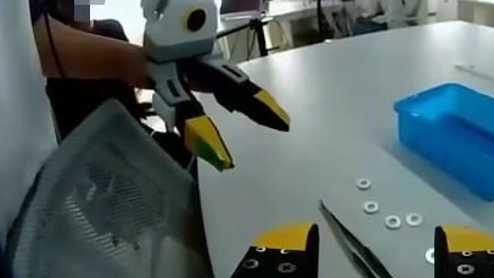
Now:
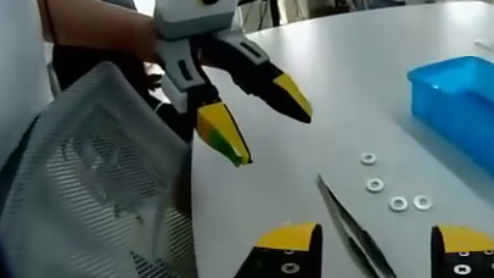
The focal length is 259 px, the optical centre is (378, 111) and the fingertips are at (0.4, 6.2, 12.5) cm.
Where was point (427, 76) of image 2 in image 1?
[412, 106]
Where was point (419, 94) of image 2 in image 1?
[404, 122]
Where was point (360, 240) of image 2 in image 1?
[362, 255]
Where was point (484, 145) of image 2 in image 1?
[465, 165]
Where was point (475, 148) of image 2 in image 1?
[456, 168]
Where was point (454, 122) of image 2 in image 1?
[437, 145]
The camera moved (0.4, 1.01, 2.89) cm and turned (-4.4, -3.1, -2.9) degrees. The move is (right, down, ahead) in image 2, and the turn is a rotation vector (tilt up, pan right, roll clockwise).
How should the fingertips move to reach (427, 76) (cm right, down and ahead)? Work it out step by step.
Match in image 1: (412, 106)
Lens distortion: too large to triangulate
Depth: about 30.8 cm
Right of the camera: about 6.0 cm
Down from the camera: about -4.2 cm
Offset = (right, down, depth) - fingertips = (6.0, -4.2, 30.8) - (0.4, 6.2, 12.5) = (5.6, -10.4, 18.3) cm
Between the fingers? no
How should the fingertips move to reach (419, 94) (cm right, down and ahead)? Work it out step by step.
Match in image 1: (404, 122)
Lens distortion: small
Corrected for the turn = (404, 122) rotated by (4.4, 3.1, 2.9) degrees = (418, 104)
Shift in y = 104 - 94 = 10 px
Pixels from centre = 104 - 111 = -7 px
Depth = (focal length * move down - pixels from centre * move ahead) / shift = (259 * 1.01 - (-7) * 2.89) / 10 = (261.59 - (-20.23)) / 10 = 281.82 / 10 = 28.2 cm
Right of the camera = (x - centre x) * depth / focal length = (419 - 378) * 28.2 / 259 = 4.5 cm
Down from the camera = (y - centre y) * depth / focal length = (94 - 111) * 28.2 / 259 = -1.9 cm
Offset = (right, down, depth) - fingertips = (4.5, -1.9, 28.2) - (0.4, 6.2, 12.5) = (4.1, -8.1, 15.7) cm
Between the fingers? no
